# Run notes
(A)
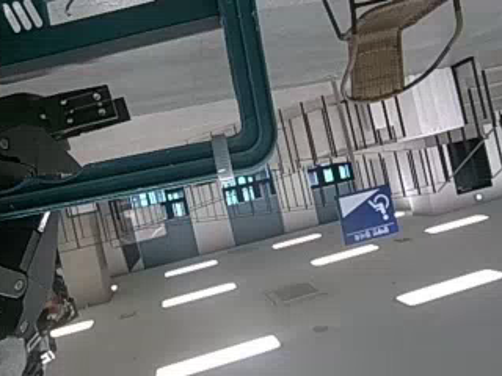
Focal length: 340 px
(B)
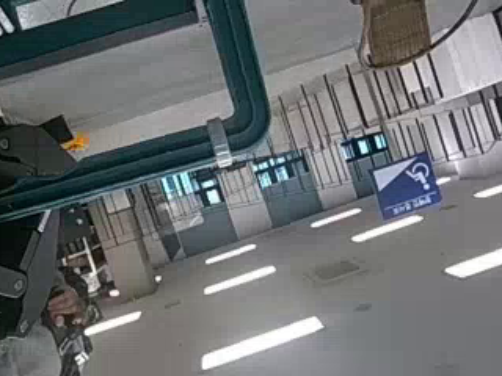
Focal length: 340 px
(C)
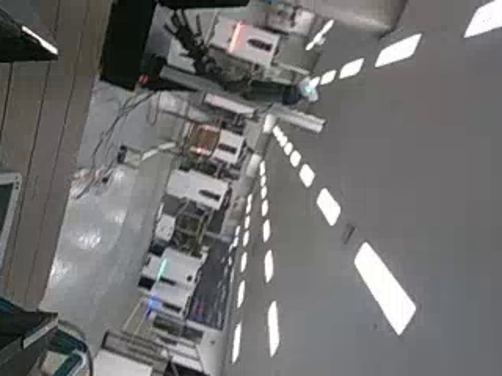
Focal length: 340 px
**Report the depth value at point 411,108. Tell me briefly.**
12 feet or so.

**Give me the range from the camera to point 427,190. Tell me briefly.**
10 feet or so.

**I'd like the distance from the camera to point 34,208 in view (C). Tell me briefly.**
Maybe 2 feet.

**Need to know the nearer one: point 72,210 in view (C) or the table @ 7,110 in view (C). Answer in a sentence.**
The nearer one is the table @ 7,110 in view (C).

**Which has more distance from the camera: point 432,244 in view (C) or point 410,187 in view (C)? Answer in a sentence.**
Point 410,187 in view (C) is further away.

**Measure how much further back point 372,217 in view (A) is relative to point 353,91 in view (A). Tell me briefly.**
Close to 7 feet.

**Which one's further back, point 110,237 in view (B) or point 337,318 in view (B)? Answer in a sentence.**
Point 110,237 in view (B) is the more distant one.

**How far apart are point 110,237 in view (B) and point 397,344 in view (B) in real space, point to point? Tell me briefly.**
Looks like 18 feet.

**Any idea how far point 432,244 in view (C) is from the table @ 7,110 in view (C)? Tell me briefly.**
approx 9 feet

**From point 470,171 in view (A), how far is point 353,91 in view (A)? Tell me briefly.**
Approximately 19 feet.

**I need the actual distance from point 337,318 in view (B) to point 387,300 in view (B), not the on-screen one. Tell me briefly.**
Estimated: 2 feet.

